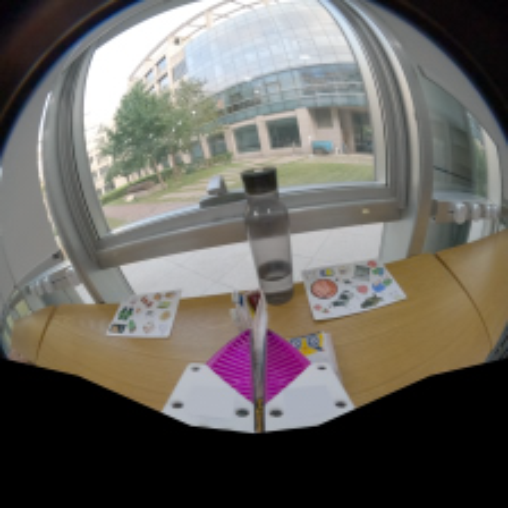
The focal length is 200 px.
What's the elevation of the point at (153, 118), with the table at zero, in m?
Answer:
Its height is 0.425 meters.
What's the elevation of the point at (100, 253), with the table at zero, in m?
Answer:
It's 0.142 meters up.
